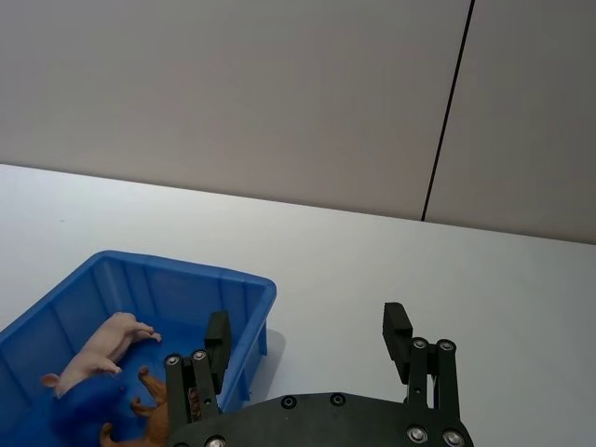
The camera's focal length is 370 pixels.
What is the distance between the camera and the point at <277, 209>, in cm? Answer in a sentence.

The camera is separated from the point at <277, 209> by 55.5cm.

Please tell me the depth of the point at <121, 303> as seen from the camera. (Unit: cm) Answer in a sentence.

The distance between the lens and the point at <121, 303> is 36.3cm.

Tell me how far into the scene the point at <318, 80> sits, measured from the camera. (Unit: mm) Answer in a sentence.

Relative to the camera, the point at <318, 80> sits at a depth of 476mm.

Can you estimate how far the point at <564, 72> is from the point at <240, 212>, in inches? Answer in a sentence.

The estimated distance from the point at <564, 72> to the point at <240, 212> is 17.1in.

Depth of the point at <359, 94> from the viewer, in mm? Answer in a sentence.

Seen from the camera, the point at <359, 94> lies at a depth of 473mm.

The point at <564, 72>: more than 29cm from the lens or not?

yes

